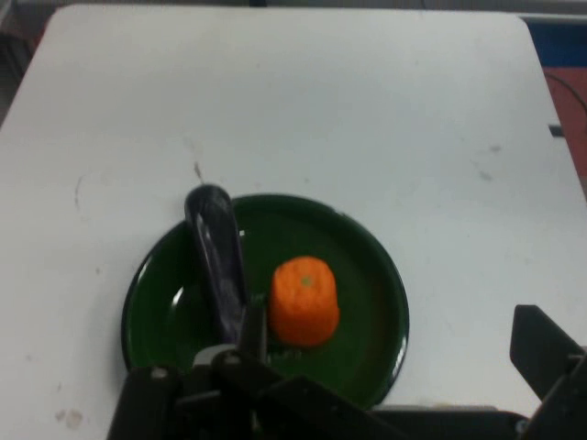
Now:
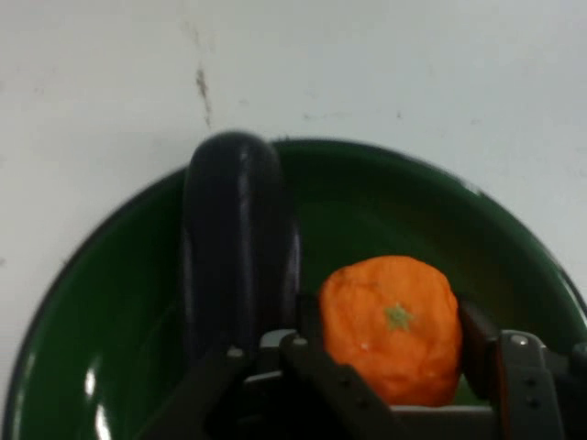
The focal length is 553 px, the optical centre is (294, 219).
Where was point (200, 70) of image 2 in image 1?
[196, 162]
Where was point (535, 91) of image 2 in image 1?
[376, 164]
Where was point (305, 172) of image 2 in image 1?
[258, 211]
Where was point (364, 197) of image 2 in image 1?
[289, 221]
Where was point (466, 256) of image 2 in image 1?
[339, 245]
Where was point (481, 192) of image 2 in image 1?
[343, 214]
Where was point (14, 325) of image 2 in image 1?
[110, 300]
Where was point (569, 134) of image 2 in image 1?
[394, 185]
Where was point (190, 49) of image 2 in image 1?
[189, 152]
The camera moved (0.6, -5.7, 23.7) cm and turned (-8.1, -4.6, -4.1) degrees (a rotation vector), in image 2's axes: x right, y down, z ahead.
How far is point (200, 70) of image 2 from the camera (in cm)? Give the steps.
In image 1: (196, 162)
Lens distortion: small
With the camera's turn undone = (196, 162) rotated by (8.1, 4.6, 4.1) degrees = (247, 77)
Shift in x = 247 − 200 = 47 px
Pixels from centre = 247 − 294 = -47 px
Depth = (focal length × move right − pixels from centre × move ahead) / shift = (553 × 0.6 − (-47) × 23.7) / 47 = (331.8 − (-1113.9)) / 47 = 1445.7 / 47 = 30.8 cm
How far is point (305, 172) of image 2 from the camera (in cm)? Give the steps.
In image 1: (258, 211)
Lens distortion: small
With the camera's turn undone = (258, 211) rotated by (8.1, 4.6, 4.1) degrees = (306, 131)
Shift in y = 131 − 172 = -41 px
Pixels from centre = 131 − 219 = -88 px
Depth = (focal length × move down − pixels from centre × move ahead) / shift = (553 × (-5.7) − (-88) × 23.7) / (-41) = (-3152.1 − (-2085.6)) / (-41) = -1066.5 / (-41) = 26.0 cm
